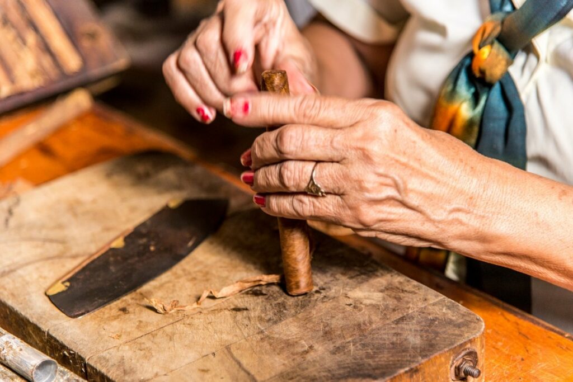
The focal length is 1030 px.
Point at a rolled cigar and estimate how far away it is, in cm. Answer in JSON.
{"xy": [291, 227], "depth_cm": 63.5}
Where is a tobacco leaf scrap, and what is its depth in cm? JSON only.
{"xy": [215, 293], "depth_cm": 64.1}
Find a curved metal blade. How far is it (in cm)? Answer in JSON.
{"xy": [137, 255], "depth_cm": 69.3}
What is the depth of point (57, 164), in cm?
87.3
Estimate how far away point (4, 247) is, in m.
0.711
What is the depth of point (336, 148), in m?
0.585
